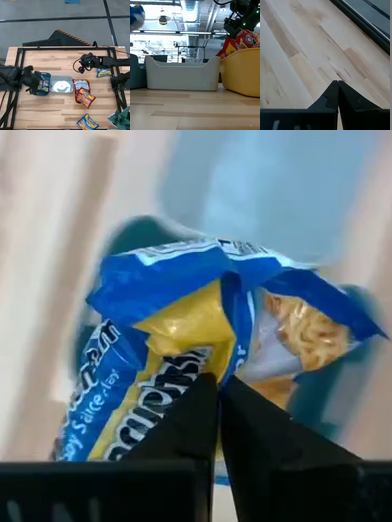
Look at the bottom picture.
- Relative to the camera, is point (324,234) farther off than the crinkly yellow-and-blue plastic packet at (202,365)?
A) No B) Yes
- B
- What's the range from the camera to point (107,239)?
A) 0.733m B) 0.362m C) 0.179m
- B
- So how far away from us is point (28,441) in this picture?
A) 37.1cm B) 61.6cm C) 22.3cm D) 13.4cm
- A
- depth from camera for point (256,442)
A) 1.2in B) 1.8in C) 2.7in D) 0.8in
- C
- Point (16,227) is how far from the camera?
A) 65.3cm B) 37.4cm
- B
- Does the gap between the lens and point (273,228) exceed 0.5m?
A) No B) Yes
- A
